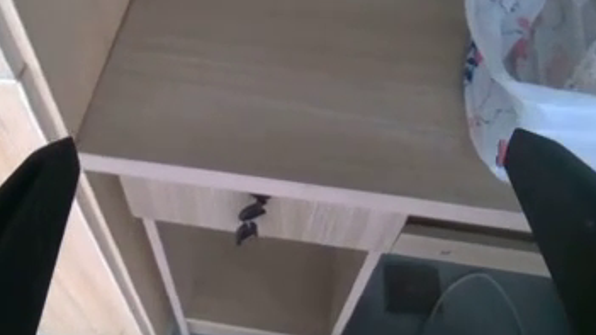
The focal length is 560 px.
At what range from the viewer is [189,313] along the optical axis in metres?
1.02

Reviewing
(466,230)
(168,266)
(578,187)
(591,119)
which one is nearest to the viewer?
(578,187)

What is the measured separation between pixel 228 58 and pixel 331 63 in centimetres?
10.6

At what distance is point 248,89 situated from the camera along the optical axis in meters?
0.56

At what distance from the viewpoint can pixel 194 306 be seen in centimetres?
103.1

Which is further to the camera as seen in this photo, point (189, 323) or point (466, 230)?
point (189, 323)

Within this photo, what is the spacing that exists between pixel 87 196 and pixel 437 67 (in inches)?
15.08

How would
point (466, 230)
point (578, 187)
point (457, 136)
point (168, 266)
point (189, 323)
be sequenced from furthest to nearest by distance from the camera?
1. point (189, 323)
2. point (168, 266)
3. point (466, 230)
4. point (457, 136)
5. point (578, 187)

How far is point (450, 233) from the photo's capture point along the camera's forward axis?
60.5 centimetres

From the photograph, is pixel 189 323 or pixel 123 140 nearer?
pixel 123 140

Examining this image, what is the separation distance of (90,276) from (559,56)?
604mm

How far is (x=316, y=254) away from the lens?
1.11 metres

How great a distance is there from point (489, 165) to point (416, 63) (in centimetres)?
14.9

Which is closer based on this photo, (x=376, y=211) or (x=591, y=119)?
(x=591, y=119)

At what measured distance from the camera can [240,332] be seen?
3.449 feet

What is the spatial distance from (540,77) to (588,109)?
6.92 inches

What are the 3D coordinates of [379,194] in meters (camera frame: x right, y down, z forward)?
(0.070, 0.025, 0.507)

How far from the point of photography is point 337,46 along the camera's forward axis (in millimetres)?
603

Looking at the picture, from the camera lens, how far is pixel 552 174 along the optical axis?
116 millimetres

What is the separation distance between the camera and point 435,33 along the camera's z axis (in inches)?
24.70

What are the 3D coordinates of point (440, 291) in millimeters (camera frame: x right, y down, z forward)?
(296, 263, 1223)

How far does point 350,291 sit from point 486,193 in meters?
0.33

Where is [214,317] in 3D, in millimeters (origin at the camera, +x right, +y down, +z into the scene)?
(-154, 277, 1027)
